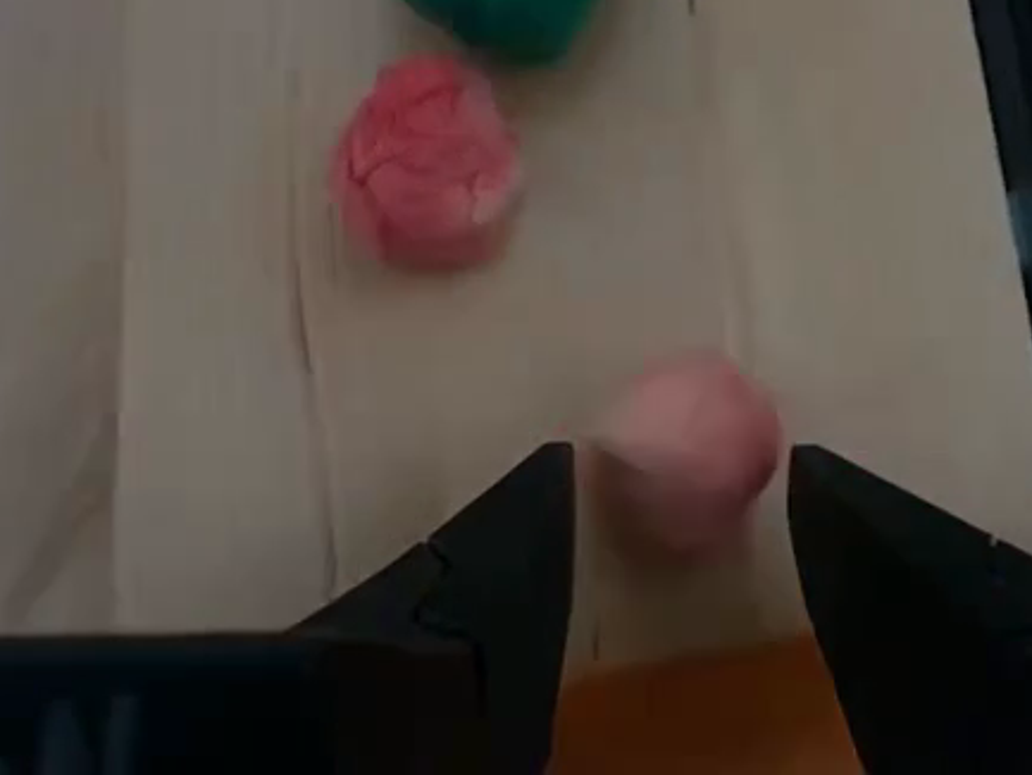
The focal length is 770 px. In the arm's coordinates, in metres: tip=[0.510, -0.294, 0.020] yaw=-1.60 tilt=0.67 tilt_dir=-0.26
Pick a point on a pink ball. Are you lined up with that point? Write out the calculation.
Pink ball: at (682, 447)
Where the gripper would land if it went straight down: (680, 488)
Error right in the image ≈ 0.001 m
Error up in the image ≈ 0.006 m
Image right, in the arm's axes = (cos(yaw), sin(yaw)) = (cos(-1.60), sin(-1.60)) = (-0.029, -1.000)
Image up, in the arm's axes = (-sin(yaw), cos(yaw)) = (1.000, -0.029)
Move = error right * image right + error up * image up = 0.001 * (-0.029, -1.000) + 0.006 * (1.000, -0.029) = (0.006, -0.001) m
Target = tip + move = (0.510, -0.294) + (0.006, -0.001) = (0.516, -0.295) m
Distance to move = sqrt(0.006^2 + (-0.001)^2) = 0.006 m
Lined up (within 0.02 m)? 0.006 < 0.02, so yes
